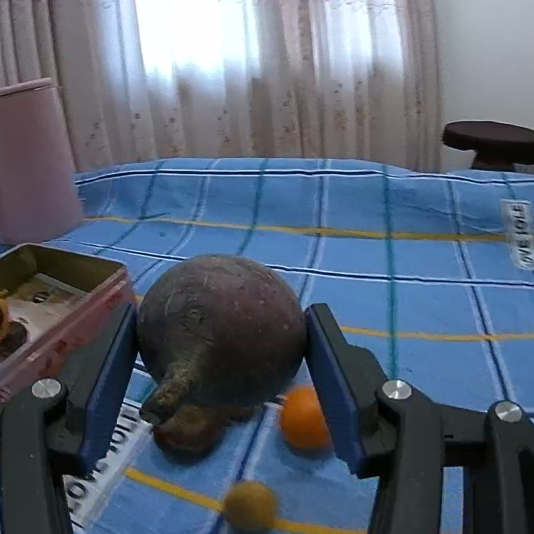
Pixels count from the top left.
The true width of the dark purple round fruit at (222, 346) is 4.6 cm.
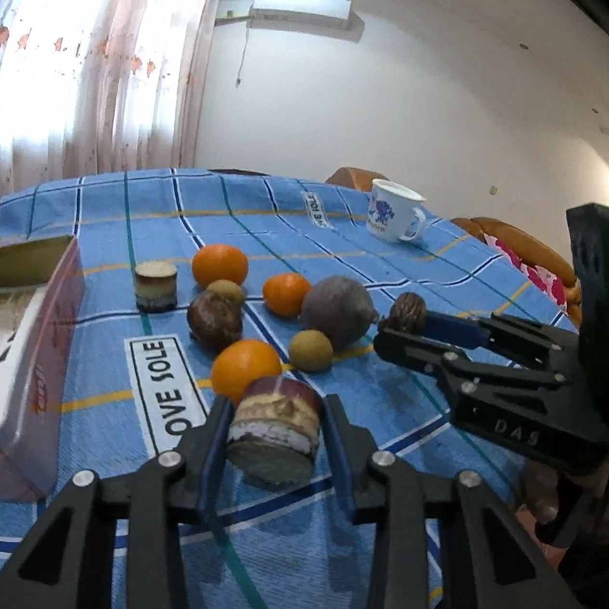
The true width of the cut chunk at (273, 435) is 3.1 cm.
